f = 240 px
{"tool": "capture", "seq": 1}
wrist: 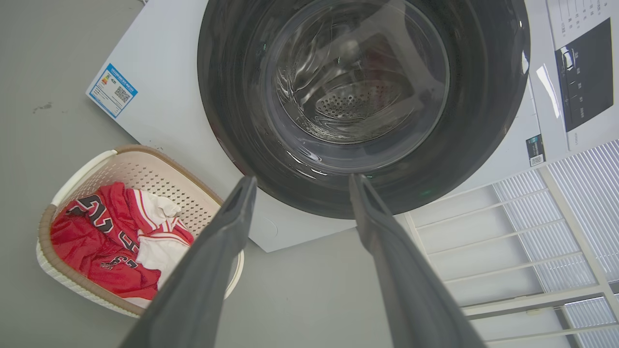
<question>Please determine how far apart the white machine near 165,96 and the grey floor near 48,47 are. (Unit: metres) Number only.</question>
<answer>0.314</answer>
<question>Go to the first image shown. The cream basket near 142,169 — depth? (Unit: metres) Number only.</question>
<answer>0.455</answer>
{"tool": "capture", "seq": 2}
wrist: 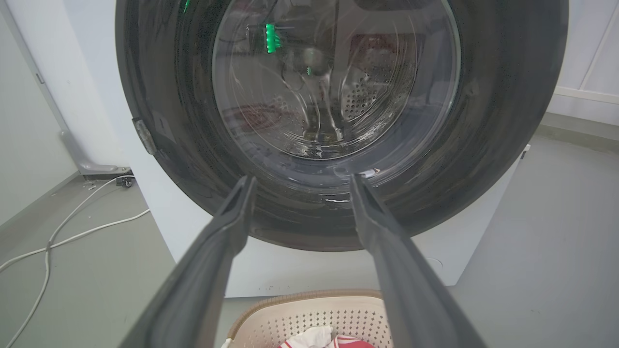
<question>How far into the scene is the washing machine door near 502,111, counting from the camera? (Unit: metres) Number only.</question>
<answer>0.272</answer>
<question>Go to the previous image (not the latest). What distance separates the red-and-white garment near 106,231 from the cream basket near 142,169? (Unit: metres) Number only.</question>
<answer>0.125</answer>
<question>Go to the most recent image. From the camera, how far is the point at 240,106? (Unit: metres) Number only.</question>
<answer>0.333</answer>
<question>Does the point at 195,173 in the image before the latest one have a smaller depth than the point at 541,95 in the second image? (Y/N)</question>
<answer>N.</answer>
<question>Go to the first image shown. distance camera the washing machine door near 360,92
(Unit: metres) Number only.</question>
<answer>0.437</answer>
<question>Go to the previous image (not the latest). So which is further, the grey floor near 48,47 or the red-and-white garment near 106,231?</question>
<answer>grey floor</answer>
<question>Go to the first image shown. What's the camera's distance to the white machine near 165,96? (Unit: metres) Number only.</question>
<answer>0.458</answer>
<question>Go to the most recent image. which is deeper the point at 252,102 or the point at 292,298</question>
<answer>point at 292,298</answer>
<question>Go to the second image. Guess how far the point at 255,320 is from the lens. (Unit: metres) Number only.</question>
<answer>0.399</answer>
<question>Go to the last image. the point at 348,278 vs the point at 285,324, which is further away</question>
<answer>point at 348,278</answer>
